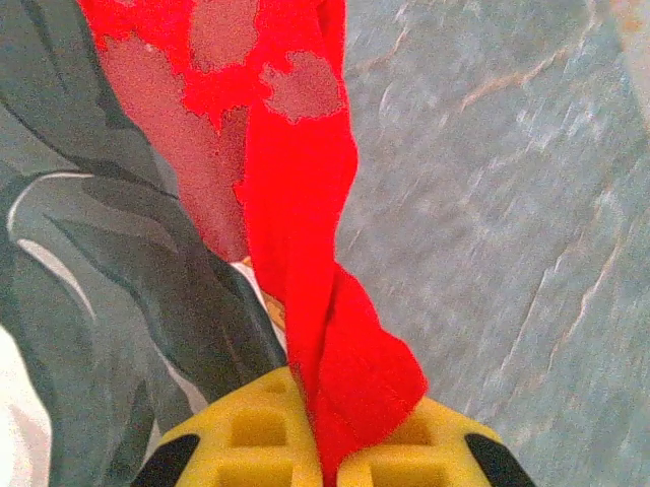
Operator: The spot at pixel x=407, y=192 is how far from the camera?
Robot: The camera sees the spot at pixel x=407, y=192 at a depth of 0.145 m.
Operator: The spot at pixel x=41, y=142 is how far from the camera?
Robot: The camera sees the spot at pixel x=41, y=142 at a depth of 0.114 m.
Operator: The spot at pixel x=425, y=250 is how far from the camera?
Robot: The camera sees the spot at pixel x=425, y=250 at a depth of 0.147 m.
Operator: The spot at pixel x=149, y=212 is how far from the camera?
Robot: The camera sees the spot at pixel x=149, y=212 at a depth of 0.120 m.
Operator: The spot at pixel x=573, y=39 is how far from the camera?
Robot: The camera sees the spot at pixel x=573, y=39 at a depth of 0.168 m.
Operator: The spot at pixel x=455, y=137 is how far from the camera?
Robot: The camera sees the spot at pixel x=455, y=137 at a depth of 0.151 m.
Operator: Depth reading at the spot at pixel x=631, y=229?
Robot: As far as I can tell, the spot at pixel x=631, y=229 is 0.173 m from the camera.
